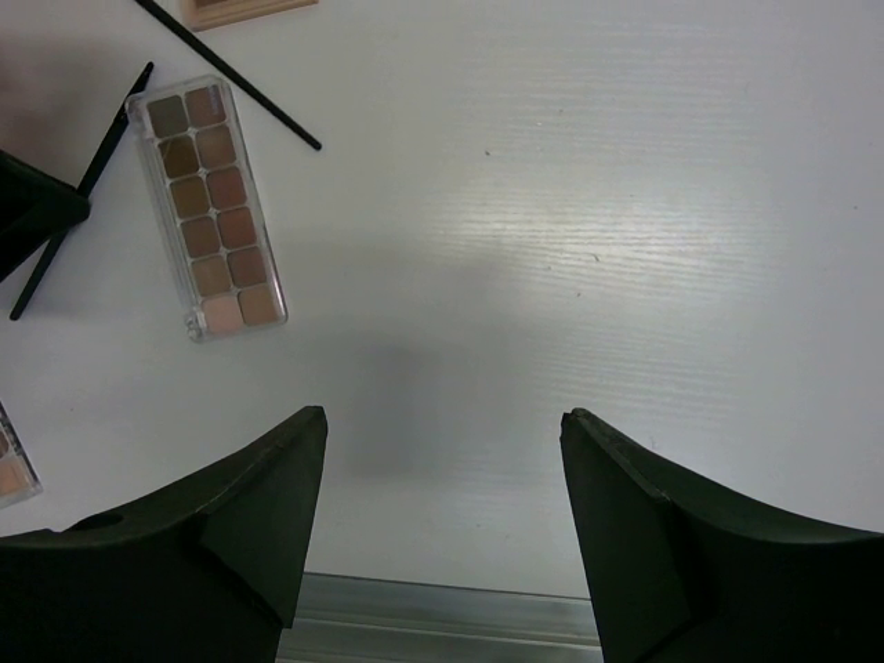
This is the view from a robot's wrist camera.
### How wide does the palette @ [195, 158] measure?
5.5 centimeters

### Give the 3D distance separating the thin black pencil-like stick @ [198, 44] and the palette @ [195, 158].
5.6 centimeters

### what is distance of the thin black pencil-like stick @ [198, 44] to the camera
27.4 centimeters

### Please tell me how long the palette @ [195, 158] is.
13.1 centimeters

### If I'm looking through this camera, how far away is the palette @ [195, 158]?
28.2 centimeters

